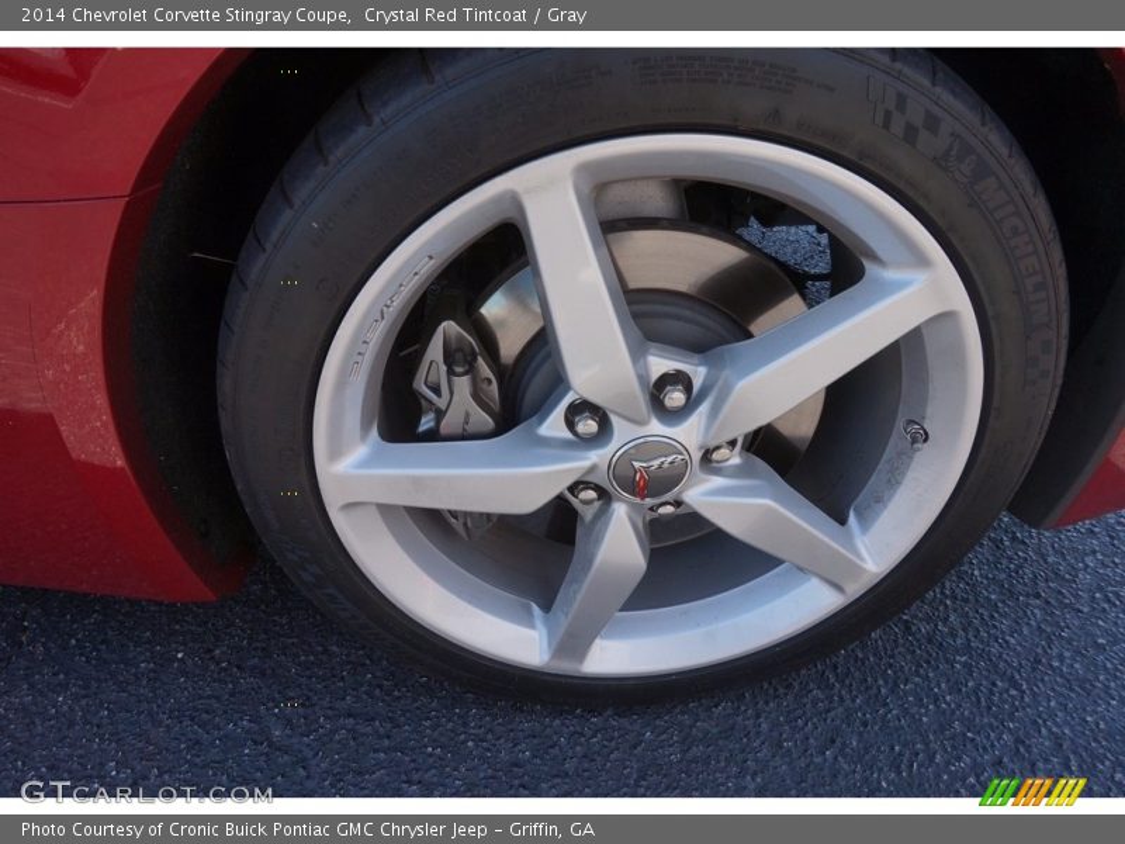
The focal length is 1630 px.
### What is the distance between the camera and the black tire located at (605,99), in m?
In this image, the depth of the black tire located at (605,99) is roughly 1.11 m.

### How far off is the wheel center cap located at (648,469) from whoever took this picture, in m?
Measured from the camera, the wheel center cap located at (648,469) is 1.26 m away.

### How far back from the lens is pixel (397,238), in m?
Relative to the camera, pixel (397,238) sits at a depth of 1.15 m.

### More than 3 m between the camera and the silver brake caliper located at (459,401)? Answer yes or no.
No

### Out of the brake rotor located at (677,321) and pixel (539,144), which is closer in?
When the brake rotor located at (677,321) and pixel (539,144) are compared by distance to the camera, the closer is pixel (539,144).

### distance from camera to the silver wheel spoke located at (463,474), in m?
The range from the camera to the silver wheel spoke located at (463,474) is 1.26 m.

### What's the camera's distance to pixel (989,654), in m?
From where the picture was taken, pixel (989,654) is about 1.46 m away.

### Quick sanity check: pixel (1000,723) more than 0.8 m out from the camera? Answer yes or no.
Yes

